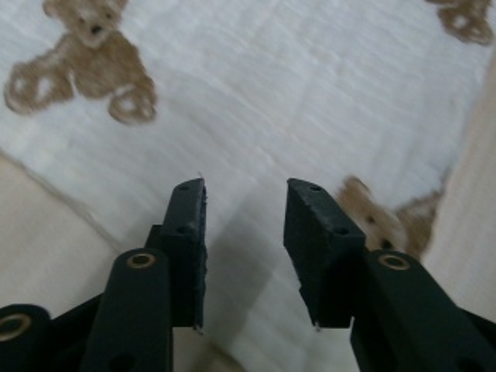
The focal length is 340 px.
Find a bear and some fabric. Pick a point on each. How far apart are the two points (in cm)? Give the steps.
Bear: at (92, 62), depth ≈ 15.3 cm
Fabric: at (318, 90), depth ≈ 15.5 cm
Gap in the image plane ≈ 10.4 cm
Depth gap = 15.5 - 15.3 = 0.2 cm
Total distance = sqrt(gap in the image plane^2 + depth gap^2) = sqrt(10.4^2 + 0.2^2) = 10.4 cm
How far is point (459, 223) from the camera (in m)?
0.135
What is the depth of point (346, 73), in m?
0.159
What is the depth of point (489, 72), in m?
0.165
